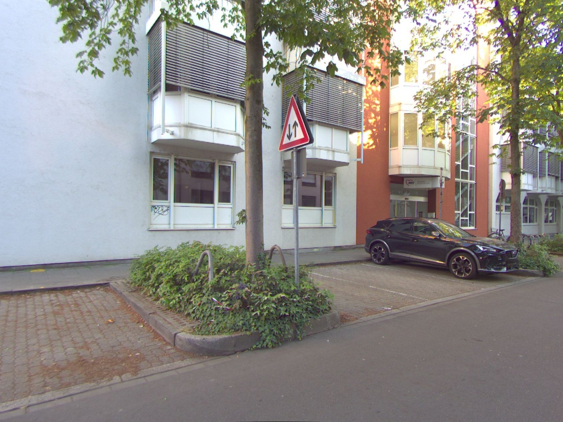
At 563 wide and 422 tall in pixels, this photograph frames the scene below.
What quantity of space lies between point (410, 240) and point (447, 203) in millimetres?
11575

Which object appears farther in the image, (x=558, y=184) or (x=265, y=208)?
(x=558, y=184)

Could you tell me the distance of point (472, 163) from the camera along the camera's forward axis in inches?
878

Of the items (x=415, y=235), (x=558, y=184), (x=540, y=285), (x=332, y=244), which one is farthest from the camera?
(x=558, y=184)

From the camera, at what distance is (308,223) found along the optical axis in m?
13.5

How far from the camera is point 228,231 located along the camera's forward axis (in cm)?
1130

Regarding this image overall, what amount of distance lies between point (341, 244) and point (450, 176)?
1014 cm

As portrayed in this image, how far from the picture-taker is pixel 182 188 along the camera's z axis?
60.0ft

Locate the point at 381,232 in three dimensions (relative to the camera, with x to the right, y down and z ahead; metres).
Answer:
(3.24, 0.68, 11.19)

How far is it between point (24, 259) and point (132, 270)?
11.7 feet

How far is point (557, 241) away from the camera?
1562 centimetres

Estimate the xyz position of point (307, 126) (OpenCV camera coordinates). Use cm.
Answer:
(35, -114, 487)

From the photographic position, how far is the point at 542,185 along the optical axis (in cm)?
2563

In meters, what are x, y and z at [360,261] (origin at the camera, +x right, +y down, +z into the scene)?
(2.60, 1.58, 11.33)

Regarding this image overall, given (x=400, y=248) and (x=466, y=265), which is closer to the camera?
(x=466, y=265)

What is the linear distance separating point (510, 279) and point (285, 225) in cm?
698

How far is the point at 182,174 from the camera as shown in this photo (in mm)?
14425

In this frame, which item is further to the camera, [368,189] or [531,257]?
[368,189]

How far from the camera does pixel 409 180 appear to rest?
17.2 metres

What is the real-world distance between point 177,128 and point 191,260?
4575mm

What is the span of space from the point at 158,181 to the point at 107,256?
524 cm

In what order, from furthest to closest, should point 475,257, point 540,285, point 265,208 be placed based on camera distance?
1. point 265,208
2. point 475,257
3. point 540,285

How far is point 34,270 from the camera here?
25.6ft
